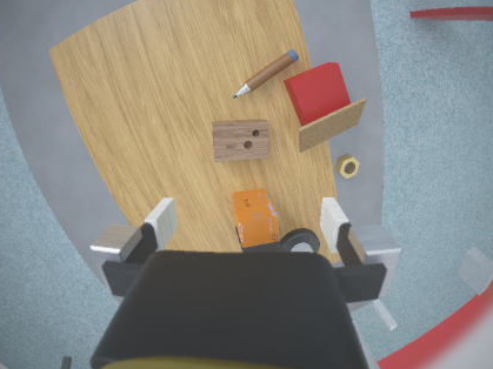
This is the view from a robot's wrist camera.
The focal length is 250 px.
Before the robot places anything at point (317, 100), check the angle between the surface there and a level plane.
0 deg

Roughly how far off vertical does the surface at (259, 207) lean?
0 deg

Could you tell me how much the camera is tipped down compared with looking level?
62 deg

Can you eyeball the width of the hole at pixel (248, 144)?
1.4 centimetres

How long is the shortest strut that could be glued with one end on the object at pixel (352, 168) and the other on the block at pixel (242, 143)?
14.1 centimetres

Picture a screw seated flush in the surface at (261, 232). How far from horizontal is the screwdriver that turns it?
90 deg

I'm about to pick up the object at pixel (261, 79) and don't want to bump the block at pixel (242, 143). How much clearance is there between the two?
3.5 centimetres

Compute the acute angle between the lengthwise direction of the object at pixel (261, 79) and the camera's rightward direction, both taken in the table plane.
37 deg

